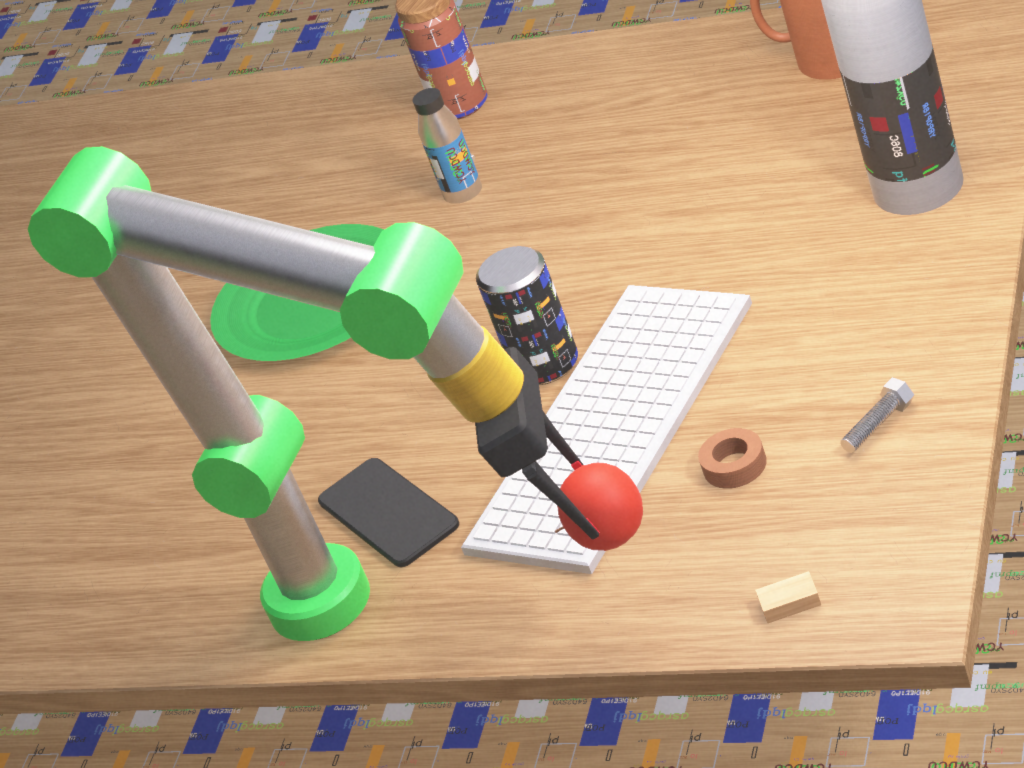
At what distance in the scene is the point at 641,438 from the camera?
2317 millimetres

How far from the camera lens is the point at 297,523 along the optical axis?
7.264ft

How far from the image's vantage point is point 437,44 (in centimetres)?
277.3

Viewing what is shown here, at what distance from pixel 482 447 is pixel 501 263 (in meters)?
0.446

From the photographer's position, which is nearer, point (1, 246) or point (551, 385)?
point (551, 385)

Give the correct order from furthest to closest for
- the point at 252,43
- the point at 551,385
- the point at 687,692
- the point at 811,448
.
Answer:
the point at 252,43 > the point at 551,385 > the point at 811,448 > the point at 687,692

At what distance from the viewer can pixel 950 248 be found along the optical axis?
2.417 meters

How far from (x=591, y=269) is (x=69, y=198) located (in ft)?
2.288

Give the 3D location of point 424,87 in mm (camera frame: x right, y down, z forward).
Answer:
(-95, -323, 2827)

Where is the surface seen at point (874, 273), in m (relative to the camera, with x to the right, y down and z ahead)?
(0.338, -0.103, 2.423)

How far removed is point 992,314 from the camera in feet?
7.639

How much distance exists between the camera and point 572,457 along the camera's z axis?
2.109 meters

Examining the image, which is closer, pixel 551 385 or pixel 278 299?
pixel 551 385

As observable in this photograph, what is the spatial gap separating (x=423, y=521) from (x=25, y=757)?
1104 mm

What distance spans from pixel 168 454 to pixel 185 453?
0.062ft

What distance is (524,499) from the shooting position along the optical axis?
2.301m

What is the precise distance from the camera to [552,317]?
7.888 feet
